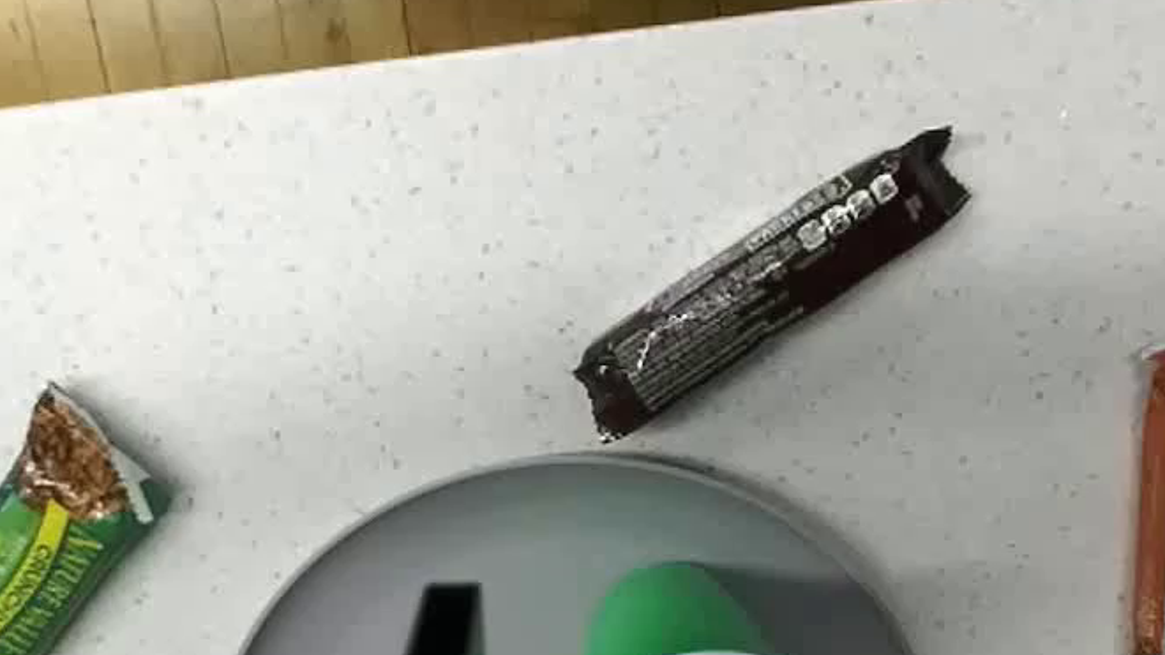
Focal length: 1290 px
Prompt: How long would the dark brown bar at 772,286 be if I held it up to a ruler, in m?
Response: Roughly 0.133 m.

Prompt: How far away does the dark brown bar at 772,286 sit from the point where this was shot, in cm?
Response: Close to 40.0 cm.

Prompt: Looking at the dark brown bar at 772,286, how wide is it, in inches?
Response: About 1.2 in across.

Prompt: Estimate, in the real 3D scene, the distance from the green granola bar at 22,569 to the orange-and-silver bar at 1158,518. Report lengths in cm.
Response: Around 38.3 cm, point to point.

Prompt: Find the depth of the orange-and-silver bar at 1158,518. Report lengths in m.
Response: 0.435 m.

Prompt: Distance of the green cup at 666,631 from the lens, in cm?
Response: About 39.0 cm.

